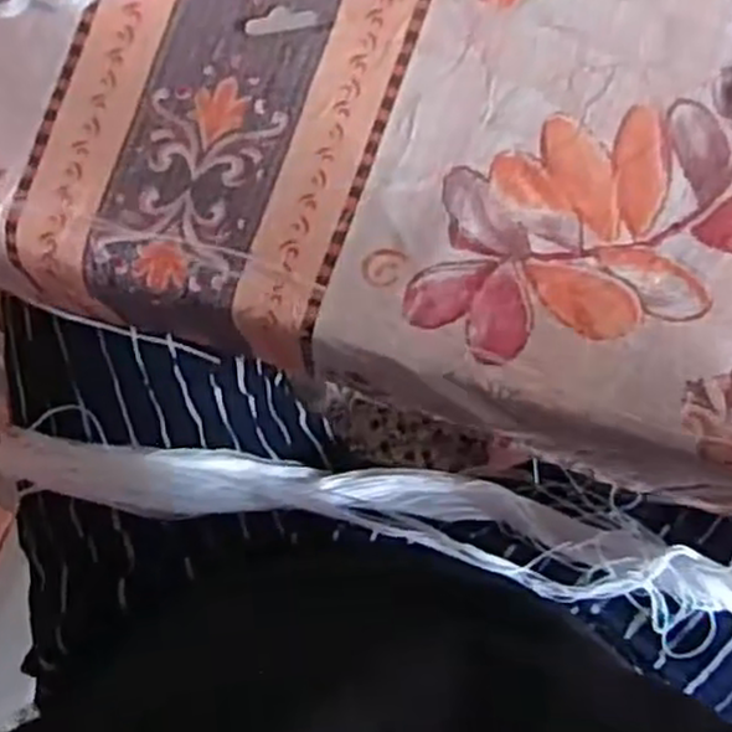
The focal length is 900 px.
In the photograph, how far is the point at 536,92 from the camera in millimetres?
358

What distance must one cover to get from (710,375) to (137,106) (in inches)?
9.67

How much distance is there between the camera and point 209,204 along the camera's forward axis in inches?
13.94

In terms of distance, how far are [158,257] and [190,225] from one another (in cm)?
1.8

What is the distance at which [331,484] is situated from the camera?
1.742 feet

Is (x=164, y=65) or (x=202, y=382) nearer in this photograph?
(x=164, y=65)

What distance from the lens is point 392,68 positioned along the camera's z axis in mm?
359

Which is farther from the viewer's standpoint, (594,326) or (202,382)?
(202,382)

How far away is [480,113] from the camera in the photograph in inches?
14.03

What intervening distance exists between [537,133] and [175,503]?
0.278 meters

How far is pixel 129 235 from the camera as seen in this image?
0.352 meters

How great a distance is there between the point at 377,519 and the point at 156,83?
256 millimetres

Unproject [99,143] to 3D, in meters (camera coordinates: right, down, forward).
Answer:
(-0.106, -0.088, 0.359)

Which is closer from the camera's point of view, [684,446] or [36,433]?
[684,446]

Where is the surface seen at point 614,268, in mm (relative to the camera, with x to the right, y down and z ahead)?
(95, -37, 350)

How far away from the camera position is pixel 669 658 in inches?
19.77

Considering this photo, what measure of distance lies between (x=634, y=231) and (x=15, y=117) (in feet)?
0.808

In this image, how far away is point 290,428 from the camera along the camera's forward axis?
1.834ft

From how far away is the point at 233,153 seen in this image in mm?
357

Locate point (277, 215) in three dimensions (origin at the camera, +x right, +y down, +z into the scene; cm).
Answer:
(-3.5, -5.9, 35.4)

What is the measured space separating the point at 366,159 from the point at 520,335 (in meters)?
0.091
